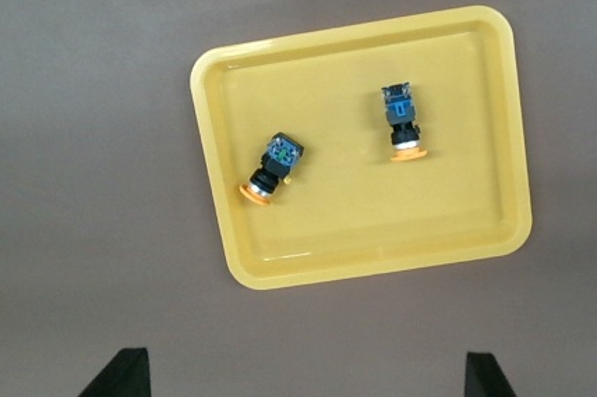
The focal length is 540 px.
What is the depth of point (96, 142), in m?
0.598
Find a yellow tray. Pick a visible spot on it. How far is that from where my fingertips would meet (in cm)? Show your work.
Where the fingertips would meet: at (313, 365), depth ≈ 16.4 cm
Yellow tray: at (356, 215), depth ≈ 60.5 cm
Forward = object depth − fingertip depth = 60.5 − 16.4 = 44.1 cm
Right of the fingertips ≈ 1.9 cm
Down from the fingertips ≈ -0.8 cm
Straight-line distance = √(forward² + right² + down²) = √(44.1² + 1.9² + (-0.8)²) = 44.1 cm
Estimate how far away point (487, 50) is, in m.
0.565
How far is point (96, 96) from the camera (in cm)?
58.9
